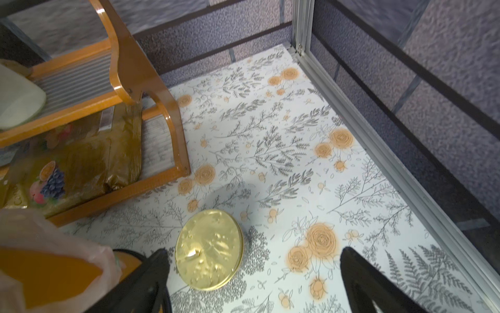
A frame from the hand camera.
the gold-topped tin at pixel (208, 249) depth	21 centimeters.
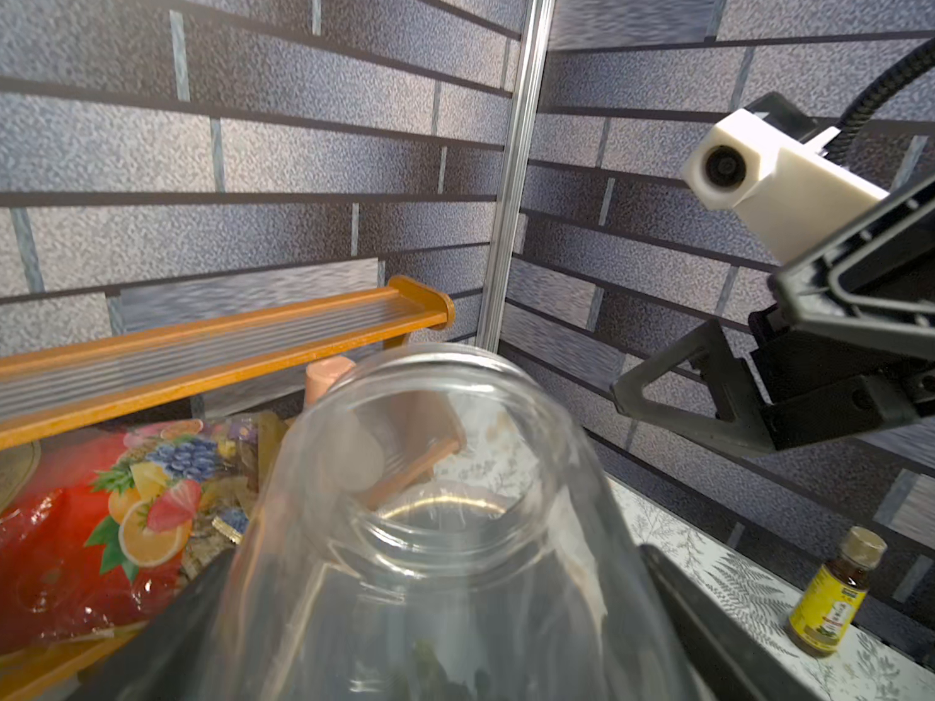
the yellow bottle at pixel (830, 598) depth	47 centimeters.
